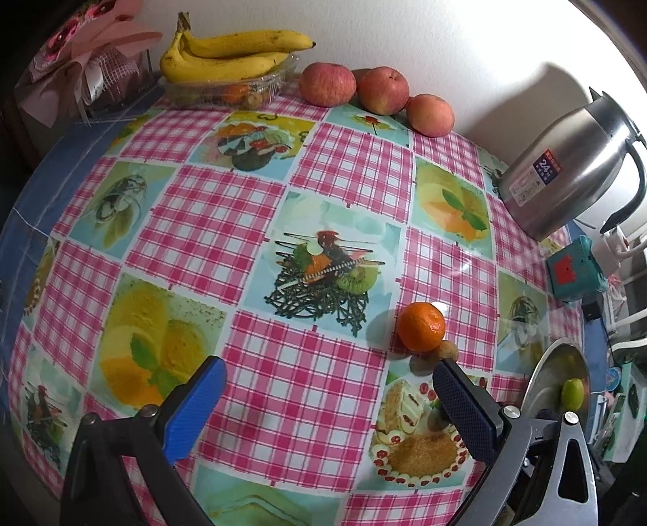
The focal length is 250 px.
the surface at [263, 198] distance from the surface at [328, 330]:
5.2 inches.
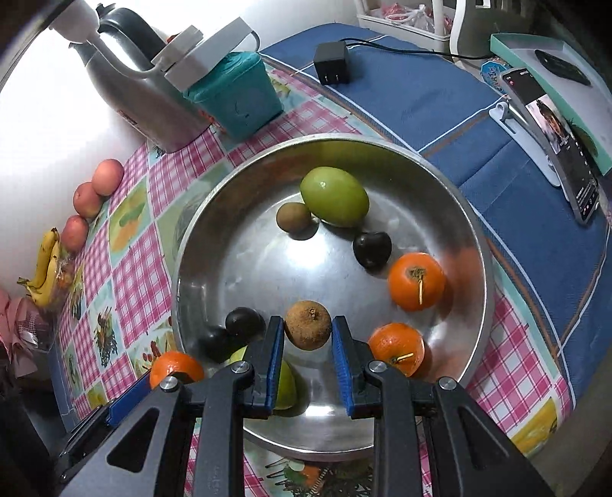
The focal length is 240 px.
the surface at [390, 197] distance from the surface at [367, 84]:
6.5 inches.
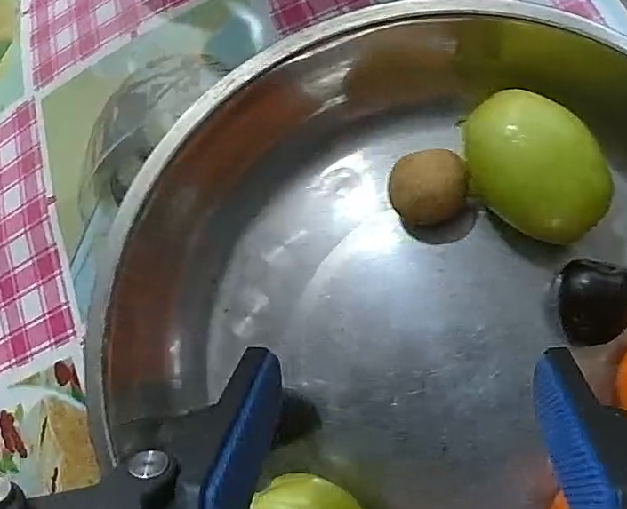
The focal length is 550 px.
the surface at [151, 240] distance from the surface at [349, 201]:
2.7 inches.
